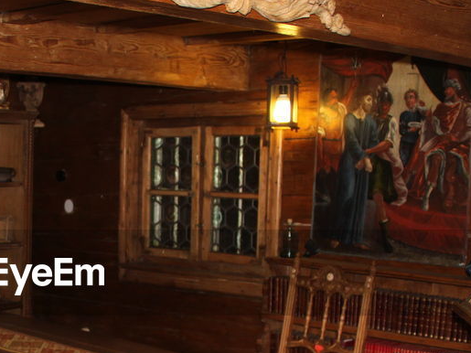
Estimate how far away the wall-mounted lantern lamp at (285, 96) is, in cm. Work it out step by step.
Opposite edges: (283, 71), (282, 127)
True size: about 27.4 cm
Size in pixels = sqrt((283 - 282)^2 + (127 - 71)^2) = 56 px
Focal length: about 980 px
Depth = focal length * true size / size in pixels = 980 * 27.4 / 56 = 479.5 cm
